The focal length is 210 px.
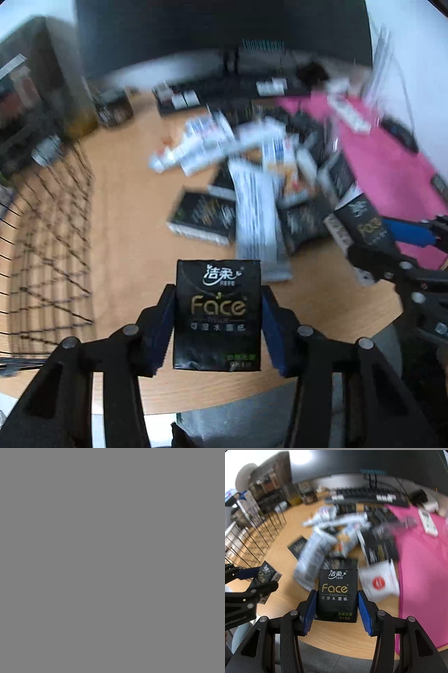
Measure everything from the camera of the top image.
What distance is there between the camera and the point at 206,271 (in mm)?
108

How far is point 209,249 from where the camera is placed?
21.2 centimetres

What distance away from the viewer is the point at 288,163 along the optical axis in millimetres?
231

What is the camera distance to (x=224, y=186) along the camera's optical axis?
0.228 m

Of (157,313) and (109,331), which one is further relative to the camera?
(109,331)

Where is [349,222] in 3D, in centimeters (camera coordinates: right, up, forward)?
(9.4, 0.2, 13.8)

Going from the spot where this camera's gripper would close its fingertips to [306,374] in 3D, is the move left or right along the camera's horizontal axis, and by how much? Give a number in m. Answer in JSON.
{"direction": "right", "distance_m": 0.032}

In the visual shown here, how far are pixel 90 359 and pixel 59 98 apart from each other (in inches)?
15.32

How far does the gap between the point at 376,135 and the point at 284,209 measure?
344mm

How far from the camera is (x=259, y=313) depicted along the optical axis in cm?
10.0

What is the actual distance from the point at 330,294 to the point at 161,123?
36.0cm

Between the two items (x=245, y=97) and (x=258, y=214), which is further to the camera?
(x=245, y=97)

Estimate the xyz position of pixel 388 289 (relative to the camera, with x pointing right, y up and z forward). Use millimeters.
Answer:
(195, -74, 185)

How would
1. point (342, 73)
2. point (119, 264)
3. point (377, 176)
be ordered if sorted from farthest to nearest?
1. point (342, 73)
2. point (377, 176)
3. point (119, 264)

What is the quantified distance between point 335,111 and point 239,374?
467 millimetres

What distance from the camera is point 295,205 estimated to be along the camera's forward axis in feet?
0.707

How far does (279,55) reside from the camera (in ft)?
1.350

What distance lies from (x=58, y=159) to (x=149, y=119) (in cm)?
19.1

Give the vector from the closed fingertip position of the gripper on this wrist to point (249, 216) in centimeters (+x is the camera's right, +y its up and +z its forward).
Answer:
(2.8, 4.7, 5.9)

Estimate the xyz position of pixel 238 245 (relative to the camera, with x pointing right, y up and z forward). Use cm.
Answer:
(1.2, -1.9, 18.9)

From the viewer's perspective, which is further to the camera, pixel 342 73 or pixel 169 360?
pixel 342 73

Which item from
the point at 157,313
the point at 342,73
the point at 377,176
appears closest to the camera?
the point at 157,313

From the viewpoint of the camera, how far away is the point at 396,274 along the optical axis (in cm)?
9.5

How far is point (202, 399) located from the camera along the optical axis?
138mm

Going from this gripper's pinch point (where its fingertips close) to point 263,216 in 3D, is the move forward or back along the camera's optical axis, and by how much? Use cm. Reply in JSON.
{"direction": "forward", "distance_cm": 5.6}

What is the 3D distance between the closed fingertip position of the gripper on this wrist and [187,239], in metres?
0.098

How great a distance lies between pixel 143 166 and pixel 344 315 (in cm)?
30.8
